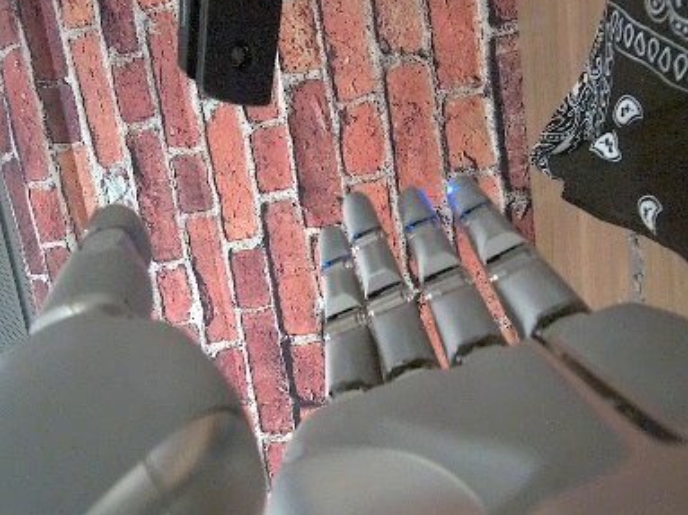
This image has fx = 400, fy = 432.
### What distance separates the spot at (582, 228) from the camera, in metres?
0.362 m

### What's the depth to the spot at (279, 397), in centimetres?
62.4 cm

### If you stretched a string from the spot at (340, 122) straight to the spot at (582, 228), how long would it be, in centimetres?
33.3 cm

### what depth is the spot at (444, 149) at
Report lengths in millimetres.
543 mm

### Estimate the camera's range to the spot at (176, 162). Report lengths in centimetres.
62.3 cm

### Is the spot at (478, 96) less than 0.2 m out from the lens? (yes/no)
No

